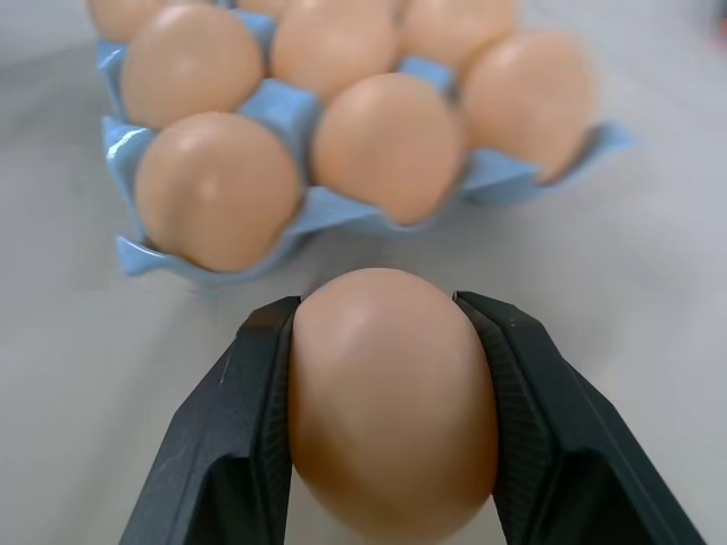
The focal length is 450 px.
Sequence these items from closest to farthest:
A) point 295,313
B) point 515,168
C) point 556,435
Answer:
point 556,435
point 295,313
point 515,168

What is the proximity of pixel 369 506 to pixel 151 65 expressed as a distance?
12.3 cm

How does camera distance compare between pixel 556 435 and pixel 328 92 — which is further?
pixel 328 92

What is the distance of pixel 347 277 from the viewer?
87mm

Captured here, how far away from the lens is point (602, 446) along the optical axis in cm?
5.7

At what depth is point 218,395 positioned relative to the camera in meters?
0.063

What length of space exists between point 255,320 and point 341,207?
0.132 ft

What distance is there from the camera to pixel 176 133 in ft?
0.340

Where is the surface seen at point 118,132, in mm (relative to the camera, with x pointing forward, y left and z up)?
(123, 66, 38)

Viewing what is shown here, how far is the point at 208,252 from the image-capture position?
0.104 metres

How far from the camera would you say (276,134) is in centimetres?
11.7

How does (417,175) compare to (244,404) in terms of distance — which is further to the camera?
(417,175)

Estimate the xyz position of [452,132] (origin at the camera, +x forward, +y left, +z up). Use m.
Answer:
(0.112, -0.024, 0.035)

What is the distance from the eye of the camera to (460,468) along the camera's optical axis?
67 mm

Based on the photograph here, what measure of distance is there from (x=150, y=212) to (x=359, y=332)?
6.3cm

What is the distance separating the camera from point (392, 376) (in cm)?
6.8

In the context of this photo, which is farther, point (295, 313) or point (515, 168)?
point (515, 168)

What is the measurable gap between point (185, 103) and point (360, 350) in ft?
0.305

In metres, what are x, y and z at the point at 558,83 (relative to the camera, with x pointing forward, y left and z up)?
(0.122, -0.055, 0.051)

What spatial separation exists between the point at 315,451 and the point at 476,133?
3.81 inches

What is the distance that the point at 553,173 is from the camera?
5.10 inches

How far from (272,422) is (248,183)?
56mm

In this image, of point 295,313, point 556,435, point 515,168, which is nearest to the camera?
point 556,435
